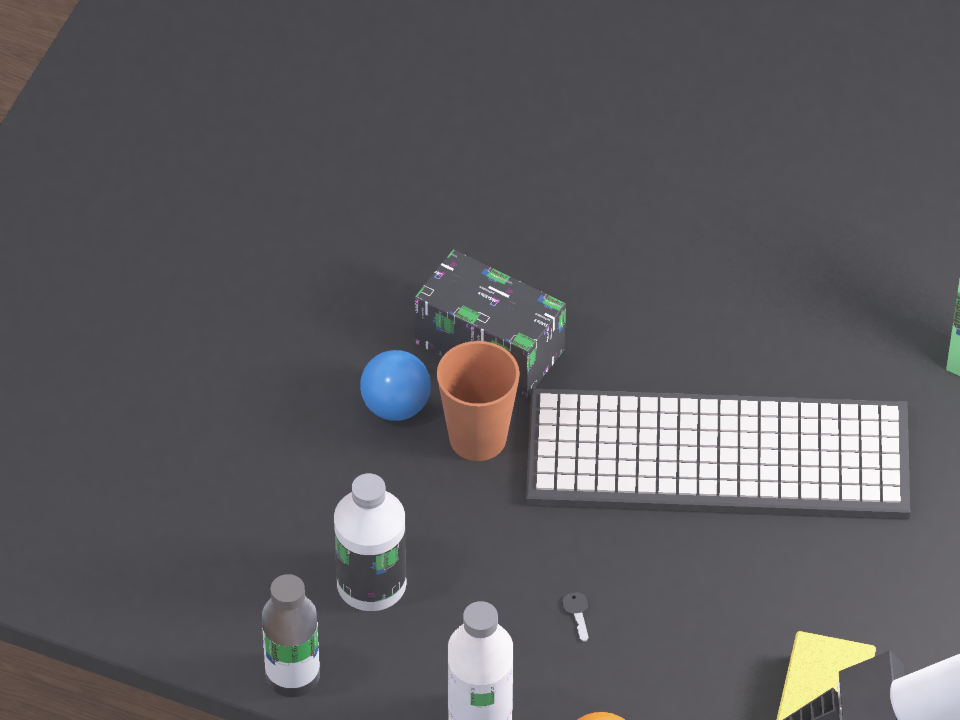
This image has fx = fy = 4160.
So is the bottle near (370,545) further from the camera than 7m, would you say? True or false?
false

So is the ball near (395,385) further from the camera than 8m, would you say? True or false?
false

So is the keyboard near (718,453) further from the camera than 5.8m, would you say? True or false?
false

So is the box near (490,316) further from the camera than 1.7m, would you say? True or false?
true

